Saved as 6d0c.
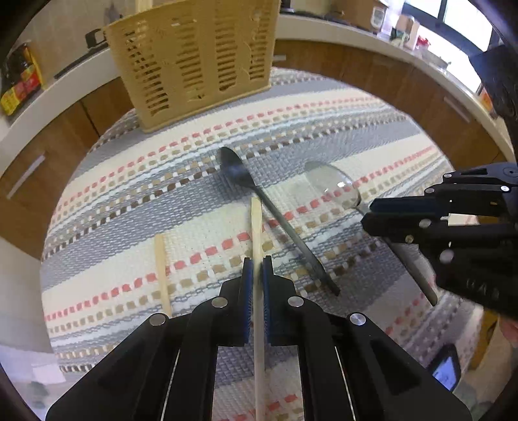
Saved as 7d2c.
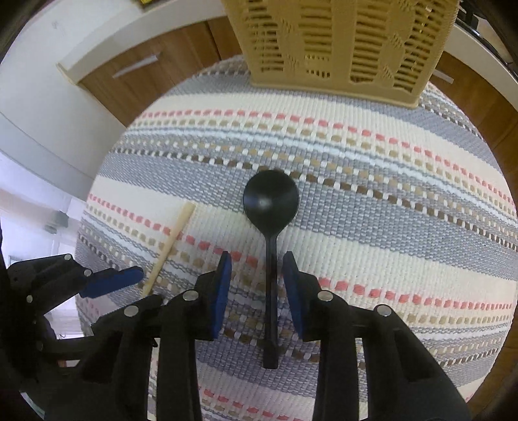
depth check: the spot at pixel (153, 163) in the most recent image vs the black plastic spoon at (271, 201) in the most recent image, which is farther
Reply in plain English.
It's the spot at pixel (153, 163) in the most recent image.
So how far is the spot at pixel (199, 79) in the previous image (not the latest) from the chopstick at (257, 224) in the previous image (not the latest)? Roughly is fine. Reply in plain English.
That's roughly 17 centimetres.
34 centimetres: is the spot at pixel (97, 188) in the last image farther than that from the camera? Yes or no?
no
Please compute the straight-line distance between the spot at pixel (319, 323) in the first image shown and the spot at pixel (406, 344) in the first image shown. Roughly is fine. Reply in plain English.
Around 13 centimetres, point to point.
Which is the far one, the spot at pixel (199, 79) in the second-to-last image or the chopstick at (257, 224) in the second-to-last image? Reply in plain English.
The more distant is the spot at pixel (199, 79) in the second-to-last image.
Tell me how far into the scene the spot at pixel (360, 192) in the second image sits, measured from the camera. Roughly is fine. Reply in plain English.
13 centimetres from the camera.
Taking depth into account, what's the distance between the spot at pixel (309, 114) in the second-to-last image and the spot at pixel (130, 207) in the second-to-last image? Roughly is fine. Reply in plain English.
approx 22 centimetres
